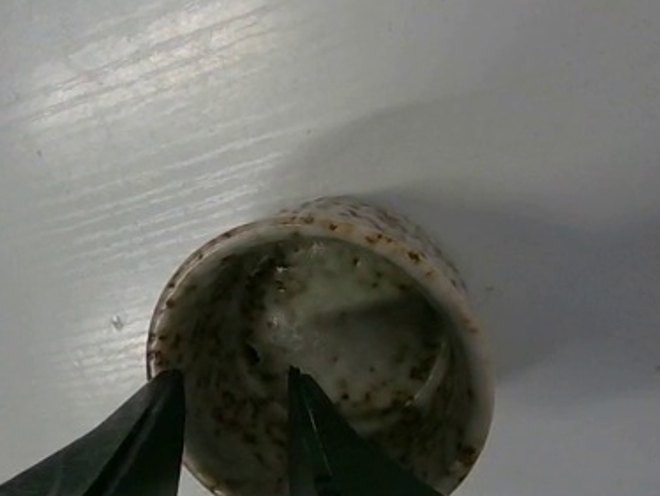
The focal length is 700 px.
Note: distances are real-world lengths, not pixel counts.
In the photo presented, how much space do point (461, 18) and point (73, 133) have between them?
9.9cm

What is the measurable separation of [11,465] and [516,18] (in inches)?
7.63

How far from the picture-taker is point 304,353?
0.17 metres

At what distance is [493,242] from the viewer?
166mm

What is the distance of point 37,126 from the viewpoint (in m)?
0.18

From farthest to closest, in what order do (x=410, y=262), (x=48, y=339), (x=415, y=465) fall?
(x=48, y=339), (x=415, y=465), (x=410, y=262)

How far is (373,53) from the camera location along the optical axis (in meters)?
0.16

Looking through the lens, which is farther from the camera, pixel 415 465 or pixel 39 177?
pixel 39 177

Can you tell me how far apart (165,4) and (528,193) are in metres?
0.10

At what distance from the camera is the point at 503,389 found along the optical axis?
17.5 cm

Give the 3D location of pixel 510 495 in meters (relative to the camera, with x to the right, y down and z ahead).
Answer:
(0.047, 0.065, 0.181)

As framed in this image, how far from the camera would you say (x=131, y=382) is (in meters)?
0.19

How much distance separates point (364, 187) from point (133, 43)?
0.07 metres

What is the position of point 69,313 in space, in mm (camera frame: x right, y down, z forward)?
(-75, 19, 192)

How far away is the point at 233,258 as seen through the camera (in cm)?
15.1

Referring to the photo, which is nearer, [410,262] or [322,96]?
[410,262]

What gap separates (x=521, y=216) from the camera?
164mm

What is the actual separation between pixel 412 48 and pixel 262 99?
3.6cm

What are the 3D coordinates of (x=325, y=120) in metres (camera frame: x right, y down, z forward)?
(-0.001, -0.030, 0.166)

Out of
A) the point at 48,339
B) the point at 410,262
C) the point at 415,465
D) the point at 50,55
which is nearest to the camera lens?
the point at 410,262

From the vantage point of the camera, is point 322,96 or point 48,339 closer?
point 322,96

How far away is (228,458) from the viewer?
15.4 centimetres

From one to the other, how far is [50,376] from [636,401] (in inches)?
6.29
